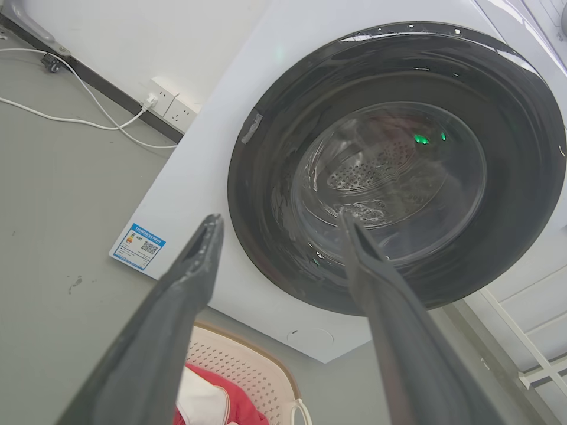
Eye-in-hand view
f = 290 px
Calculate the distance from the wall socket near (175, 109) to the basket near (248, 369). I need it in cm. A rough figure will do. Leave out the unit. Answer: 89
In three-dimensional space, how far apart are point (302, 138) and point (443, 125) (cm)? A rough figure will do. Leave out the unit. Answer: 20
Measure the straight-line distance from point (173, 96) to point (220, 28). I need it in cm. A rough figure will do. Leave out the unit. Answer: 28
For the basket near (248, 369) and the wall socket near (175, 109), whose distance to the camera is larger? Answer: wall socket
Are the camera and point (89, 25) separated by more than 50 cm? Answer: Yes.
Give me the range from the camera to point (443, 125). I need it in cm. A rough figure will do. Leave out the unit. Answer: 40
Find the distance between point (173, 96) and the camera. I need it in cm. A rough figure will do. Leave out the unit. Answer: 100
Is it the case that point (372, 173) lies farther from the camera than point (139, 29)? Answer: No.
